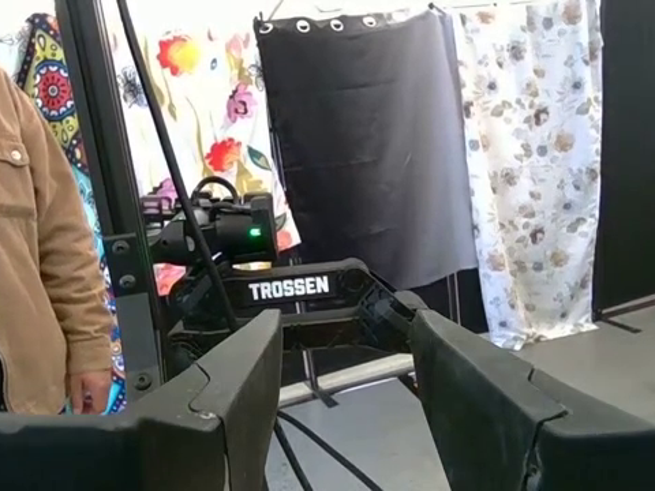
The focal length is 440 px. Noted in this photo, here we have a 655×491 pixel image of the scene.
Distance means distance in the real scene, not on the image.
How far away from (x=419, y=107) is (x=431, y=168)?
0.319 metres

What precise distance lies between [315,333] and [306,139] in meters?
1.725

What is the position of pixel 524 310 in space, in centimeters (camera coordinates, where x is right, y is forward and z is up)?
(116.9, 271.6, -38.7)

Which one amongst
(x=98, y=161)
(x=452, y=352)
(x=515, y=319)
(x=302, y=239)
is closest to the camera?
(x=452, y=352)

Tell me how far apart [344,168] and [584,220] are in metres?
1.536

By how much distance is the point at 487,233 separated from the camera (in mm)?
2527

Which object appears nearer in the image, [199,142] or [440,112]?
[199,142]

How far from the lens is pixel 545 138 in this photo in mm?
2538

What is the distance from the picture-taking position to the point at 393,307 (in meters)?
0.486

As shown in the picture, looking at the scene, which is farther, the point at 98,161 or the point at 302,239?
the point at 302,239

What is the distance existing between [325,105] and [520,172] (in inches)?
47.29

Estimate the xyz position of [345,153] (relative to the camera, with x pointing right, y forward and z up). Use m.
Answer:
(0.085, 2.183, 0.451)

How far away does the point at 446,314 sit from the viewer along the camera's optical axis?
2.617 m

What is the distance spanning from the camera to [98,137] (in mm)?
255

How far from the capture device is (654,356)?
2.396m

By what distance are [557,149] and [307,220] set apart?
1.496 m

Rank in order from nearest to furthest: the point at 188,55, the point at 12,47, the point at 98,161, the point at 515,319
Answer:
the point at 98,161, the point at 12,47, the point at 188,55, the point at 515,319

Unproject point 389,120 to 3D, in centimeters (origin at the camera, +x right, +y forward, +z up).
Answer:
(30.4, 223.5, 62.2)

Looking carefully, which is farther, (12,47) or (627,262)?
(627,262)

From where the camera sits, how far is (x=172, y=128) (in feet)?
5.828

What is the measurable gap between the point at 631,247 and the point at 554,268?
22.51 inches

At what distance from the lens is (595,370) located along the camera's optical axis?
233.6 cm

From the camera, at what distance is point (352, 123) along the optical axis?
7.111ft
